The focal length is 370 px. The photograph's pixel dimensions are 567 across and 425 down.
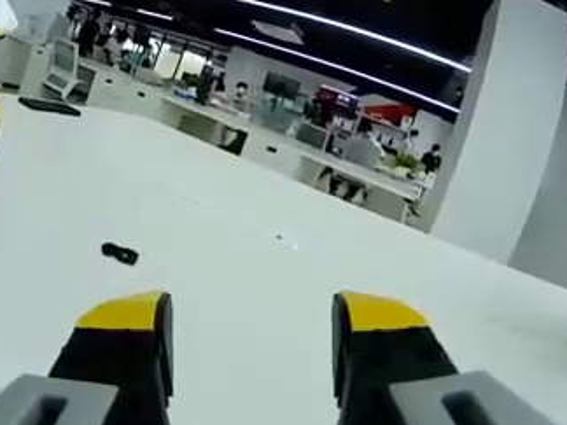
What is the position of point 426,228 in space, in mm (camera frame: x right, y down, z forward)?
(1065, 151, 2627)

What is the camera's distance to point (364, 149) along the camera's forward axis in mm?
4111

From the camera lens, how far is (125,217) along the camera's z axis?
0.365 meters

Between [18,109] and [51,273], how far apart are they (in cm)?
54.0

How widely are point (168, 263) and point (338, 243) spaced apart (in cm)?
32.9

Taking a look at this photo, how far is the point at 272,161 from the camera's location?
2519mm

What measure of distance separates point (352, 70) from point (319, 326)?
412.9 cm

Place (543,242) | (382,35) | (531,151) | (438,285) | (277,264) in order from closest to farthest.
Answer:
(277,264), (438,285), (531,151), (543,242), (382,35)

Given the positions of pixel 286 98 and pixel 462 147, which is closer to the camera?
pixel 462 147

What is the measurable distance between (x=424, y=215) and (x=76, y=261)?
283.9 cm

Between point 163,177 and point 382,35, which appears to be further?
point 382,35

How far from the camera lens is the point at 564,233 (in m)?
2.335

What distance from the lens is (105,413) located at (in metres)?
0.053

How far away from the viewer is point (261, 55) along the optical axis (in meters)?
4.001

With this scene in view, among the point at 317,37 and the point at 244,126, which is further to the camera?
the point at 317,37

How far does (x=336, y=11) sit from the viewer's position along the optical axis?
396.3cm

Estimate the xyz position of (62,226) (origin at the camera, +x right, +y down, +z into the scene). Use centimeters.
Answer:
(-19.3, 2.1, 28.5)

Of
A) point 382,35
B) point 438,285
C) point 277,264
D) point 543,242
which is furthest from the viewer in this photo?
point 382,35

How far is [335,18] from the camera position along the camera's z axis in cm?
409.3

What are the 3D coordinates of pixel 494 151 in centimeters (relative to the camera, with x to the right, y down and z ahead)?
(149.9, -36.0, 228.0)

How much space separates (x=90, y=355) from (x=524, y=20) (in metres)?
3.024

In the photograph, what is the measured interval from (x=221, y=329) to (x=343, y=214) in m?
0.615

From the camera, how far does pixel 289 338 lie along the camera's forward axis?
11.12 inches
